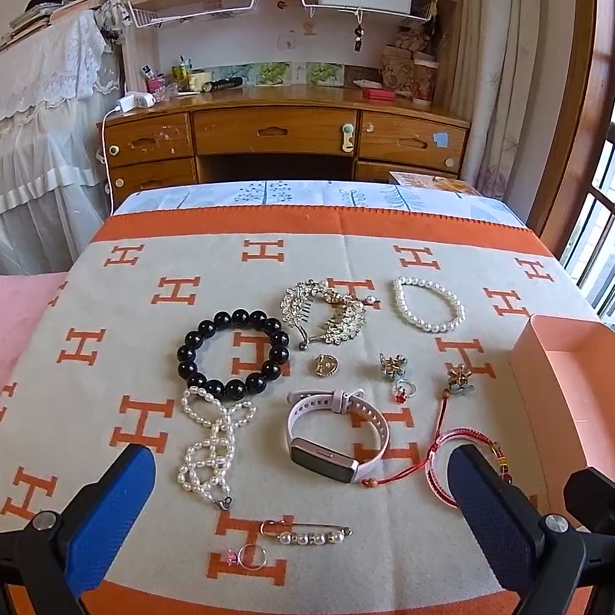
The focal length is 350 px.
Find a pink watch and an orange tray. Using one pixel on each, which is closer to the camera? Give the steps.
Pink watch: pixel (307, 454), depth ~ 20.3 cm
Orange tray: pixel (587, 400), depth ~ 23.8 cm
Compare the depths: 20.3 < 23.8
Closer: pink watch
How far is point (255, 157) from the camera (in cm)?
97.9
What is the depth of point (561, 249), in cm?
75.6
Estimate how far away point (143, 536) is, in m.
0.180
